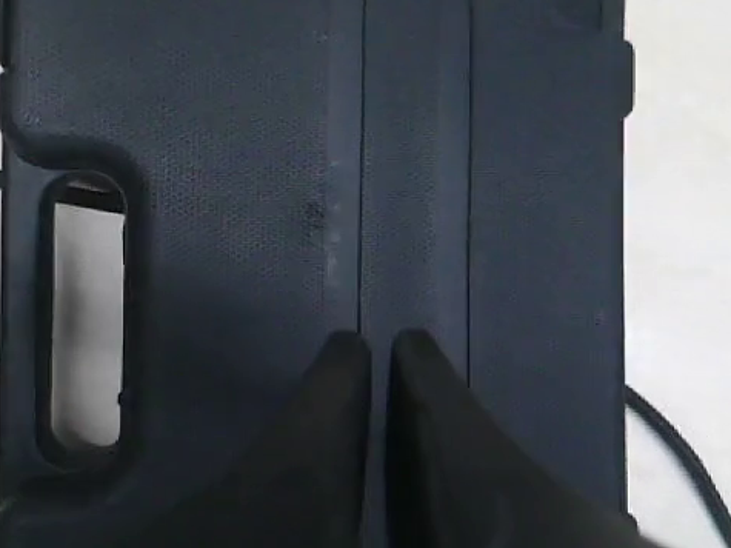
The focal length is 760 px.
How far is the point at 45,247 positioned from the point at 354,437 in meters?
0.168

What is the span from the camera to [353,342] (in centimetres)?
11.4

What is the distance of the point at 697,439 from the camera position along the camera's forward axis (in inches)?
13.76

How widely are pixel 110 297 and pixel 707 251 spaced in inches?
10.38

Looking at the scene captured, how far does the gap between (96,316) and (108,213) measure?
0.131ft

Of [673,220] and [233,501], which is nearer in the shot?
[233,501]

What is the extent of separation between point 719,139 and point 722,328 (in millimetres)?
88

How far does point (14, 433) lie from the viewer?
0.718 feet

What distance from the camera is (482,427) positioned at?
89mm

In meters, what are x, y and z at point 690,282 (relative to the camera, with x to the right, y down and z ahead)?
(0.148, 0.003, 0.352)

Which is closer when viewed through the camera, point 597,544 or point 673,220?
point 597,544

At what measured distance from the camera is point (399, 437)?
104mm

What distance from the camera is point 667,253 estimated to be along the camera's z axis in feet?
1.147

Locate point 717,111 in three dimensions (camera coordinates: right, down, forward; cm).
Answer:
(16.7, -7.7, 35.8)

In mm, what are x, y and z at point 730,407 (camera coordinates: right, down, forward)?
(164, 59, 353)

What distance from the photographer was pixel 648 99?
1.148ft

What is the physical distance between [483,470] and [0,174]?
0.260m

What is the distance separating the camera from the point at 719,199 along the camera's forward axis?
35.6 centimetres

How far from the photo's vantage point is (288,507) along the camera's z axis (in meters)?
0.069
